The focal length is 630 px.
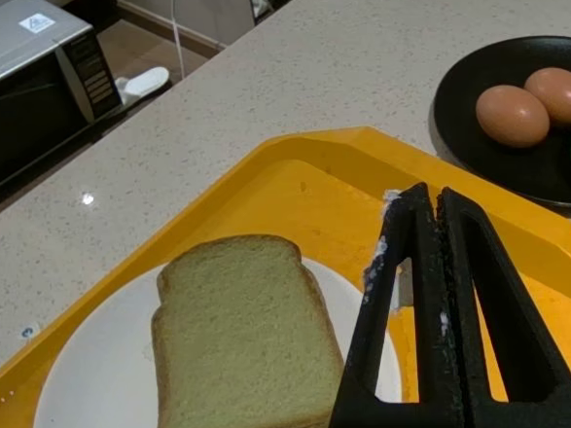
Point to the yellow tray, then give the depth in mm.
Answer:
(337,178), 472 mm

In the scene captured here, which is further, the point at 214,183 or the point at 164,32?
the point at 164,32

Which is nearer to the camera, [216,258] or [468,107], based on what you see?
[216,258]

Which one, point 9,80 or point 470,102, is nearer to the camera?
point 470,102

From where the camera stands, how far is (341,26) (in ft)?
1.99

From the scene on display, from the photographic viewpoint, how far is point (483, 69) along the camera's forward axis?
1.702 feet

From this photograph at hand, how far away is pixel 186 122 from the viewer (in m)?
0.54

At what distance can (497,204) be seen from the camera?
15.92 inches

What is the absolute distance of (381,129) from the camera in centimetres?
50.5

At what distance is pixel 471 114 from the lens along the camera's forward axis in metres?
0.49

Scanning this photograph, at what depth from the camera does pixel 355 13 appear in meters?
0.62

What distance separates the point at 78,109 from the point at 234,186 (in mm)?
1390

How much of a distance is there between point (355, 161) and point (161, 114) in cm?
18.0

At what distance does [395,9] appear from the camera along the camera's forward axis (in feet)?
2.02

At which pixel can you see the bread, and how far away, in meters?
[238, 343], 0.363 meters

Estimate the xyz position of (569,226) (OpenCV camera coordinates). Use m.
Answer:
(0.186, 0.007, 0.388)

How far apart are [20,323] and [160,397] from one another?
0.422 ft

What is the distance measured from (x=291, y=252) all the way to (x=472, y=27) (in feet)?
1.08

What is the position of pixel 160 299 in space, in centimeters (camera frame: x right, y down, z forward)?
(-7.3, 5.1, 39.0)
